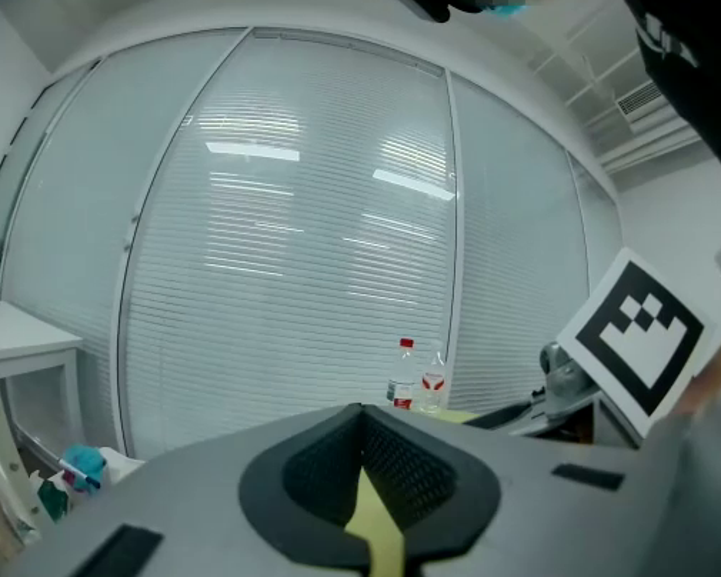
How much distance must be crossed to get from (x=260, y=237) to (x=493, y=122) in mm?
1348

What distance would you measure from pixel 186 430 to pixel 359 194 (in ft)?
3.20

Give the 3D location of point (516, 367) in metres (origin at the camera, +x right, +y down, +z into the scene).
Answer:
(0.676, 0.338, 0.780)

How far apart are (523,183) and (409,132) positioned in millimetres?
669

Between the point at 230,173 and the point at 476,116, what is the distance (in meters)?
1.21

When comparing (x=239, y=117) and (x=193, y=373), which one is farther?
(x=239, y=117)

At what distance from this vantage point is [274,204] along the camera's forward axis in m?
0.63

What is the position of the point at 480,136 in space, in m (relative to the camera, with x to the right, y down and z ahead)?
(0.601, -0.773, 0.882)

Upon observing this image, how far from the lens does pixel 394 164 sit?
2.441 ft

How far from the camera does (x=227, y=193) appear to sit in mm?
600

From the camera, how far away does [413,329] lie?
2.277 feet

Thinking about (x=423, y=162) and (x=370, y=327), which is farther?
(x=423, y=162)

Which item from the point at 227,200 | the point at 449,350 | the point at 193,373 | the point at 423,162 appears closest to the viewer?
the point at 193,373

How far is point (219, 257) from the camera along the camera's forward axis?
1.904 feet

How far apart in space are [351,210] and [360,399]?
61.1cm

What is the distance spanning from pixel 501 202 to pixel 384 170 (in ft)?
1.87

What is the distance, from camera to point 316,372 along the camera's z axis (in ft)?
2.02

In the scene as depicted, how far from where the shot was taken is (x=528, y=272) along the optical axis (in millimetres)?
847

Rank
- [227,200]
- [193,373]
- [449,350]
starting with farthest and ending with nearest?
[449,350] → [227,200] → [193,373]

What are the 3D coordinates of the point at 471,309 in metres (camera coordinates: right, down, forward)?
(0.416, 0.075, 0.749)

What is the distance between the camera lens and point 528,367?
2.622 ft

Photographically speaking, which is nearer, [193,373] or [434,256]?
[193,373]

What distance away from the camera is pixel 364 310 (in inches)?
26.18
